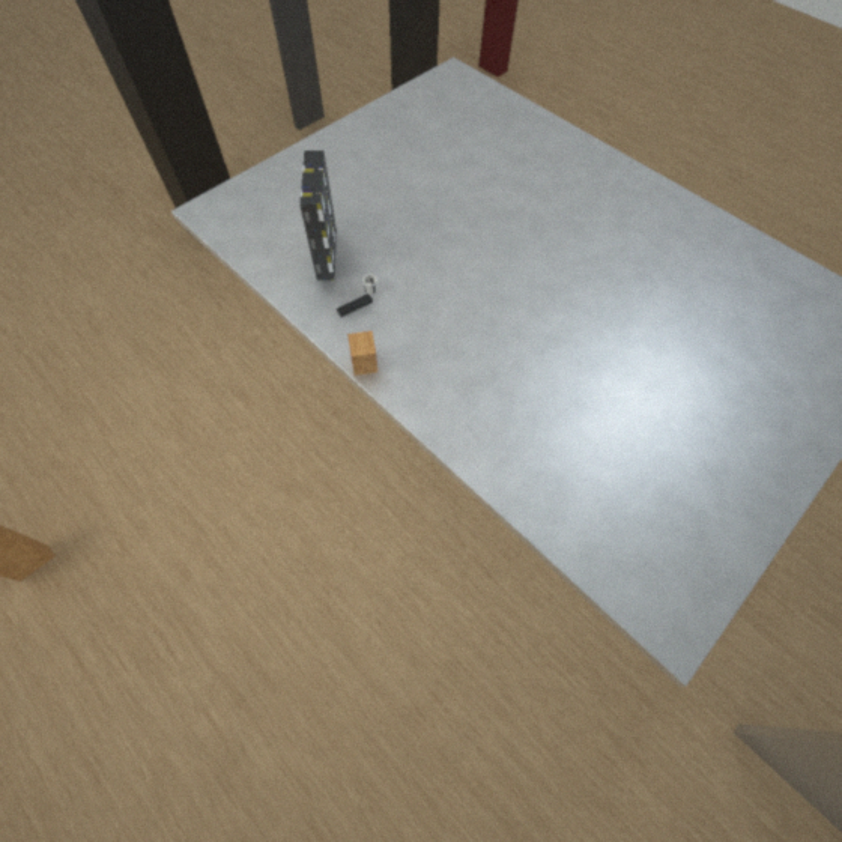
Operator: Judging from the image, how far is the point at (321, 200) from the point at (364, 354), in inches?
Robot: 13
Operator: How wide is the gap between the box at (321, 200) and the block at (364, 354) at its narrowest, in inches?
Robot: 9
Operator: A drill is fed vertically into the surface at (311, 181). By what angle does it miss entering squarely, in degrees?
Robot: 0
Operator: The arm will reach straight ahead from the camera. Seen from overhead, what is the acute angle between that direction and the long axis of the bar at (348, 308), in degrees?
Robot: 55
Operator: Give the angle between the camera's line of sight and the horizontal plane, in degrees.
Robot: 62
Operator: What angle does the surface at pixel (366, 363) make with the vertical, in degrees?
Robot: 0
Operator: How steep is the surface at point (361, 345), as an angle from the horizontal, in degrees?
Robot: 0
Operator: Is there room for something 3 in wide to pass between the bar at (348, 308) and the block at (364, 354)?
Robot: yes
